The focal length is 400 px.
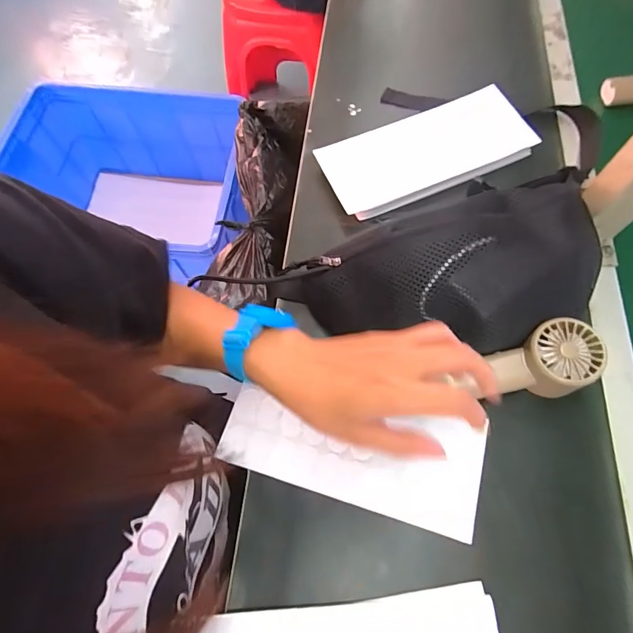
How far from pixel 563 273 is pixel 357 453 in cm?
24.1

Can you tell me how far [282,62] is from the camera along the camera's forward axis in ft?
4.64

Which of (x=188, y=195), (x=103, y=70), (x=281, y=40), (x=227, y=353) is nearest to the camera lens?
(x=227, y=353)

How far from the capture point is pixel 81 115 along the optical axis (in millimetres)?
1131

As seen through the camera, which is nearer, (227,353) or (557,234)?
(227,353)

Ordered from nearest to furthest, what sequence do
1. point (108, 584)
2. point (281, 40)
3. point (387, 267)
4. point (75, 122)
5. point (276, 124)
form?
point (108, 584) → point (387, 267) → point (276, 124) → point (281, 40) → point (75, 122)

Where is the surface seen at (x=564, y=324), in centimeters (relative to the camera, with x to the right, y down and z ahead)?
(20.3, 0.7, 31.2)

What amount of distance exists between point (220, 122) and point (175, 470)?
1079 mm

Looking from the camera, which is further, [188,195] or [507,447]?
[188,195]

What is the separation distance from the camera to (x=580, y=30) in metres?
0.69

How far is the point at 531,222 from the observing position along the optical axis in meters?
0.34

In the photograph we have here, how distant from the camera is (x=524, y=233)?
339mm

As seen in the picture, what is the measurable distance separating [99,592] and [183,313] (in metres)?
0.18

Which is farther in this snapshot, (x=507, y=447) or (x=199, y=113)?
(x=199, y=113)

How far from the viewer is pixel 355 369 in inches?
9.83

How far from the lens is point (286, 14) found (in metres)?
0.97

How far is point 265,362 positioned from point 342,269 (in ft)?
0.41

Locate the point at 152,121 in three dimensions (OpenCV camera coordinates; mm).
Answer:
(-461, -551, 1134)

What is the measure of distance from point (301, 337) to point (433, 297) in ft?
0.39

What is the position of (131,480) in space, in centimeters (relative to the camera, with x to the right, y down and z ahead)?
(-10.2, 9.1, 22.7)

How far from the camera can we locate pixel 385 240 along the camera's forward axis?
1.076 feet

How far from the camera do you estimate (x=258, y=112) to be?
693 mm

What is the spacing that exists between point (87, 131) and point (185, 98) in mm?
335
